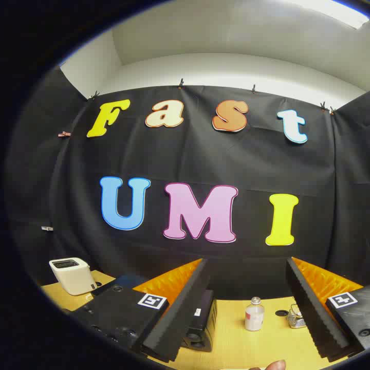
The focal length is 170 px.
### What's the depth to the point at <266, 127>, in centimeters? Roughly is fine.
81 centimeters

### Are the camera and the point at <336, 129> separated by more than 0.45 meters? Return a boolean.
true

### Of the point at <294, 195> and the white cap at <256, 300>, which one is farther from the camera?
the point at <294, 195>

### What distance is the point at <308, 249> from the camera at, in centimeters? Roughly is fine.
65 centimeters

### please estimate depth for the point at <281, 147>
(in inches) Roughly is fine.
31 inches

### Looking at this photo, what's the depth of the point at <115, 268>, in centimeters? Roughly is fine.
82 centimeters

